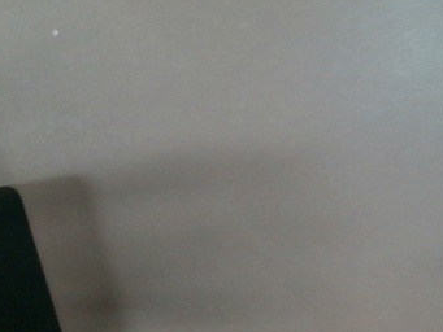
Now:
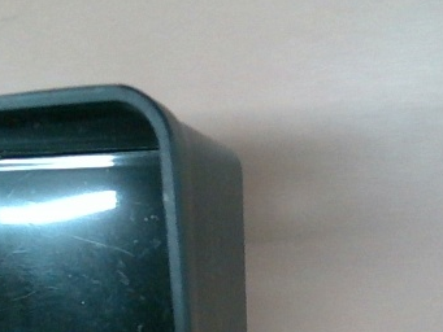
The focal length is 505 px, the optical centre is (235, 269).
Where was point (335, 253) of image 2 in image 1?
out of view
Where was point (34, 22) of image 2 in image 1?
out of view
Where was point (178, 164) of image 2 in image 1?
moved
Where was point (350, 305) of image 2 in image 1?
out of view
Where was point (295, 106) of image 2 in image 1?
out of view
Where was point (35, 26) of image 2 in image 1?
out of view
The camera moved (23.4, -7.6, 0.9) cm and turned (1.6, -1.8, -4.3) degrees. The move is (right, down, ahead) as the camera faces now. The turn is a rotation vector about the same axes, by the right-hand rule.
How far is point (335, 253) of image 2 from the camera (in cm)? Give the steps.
In image 1: out of view, so can't triangulate
Depth ≈ 30.9 cm
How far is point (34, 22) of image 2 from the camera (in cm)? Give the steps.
In image 1: out of view, so can't triangulate
Depth ≈ 30.7 cm
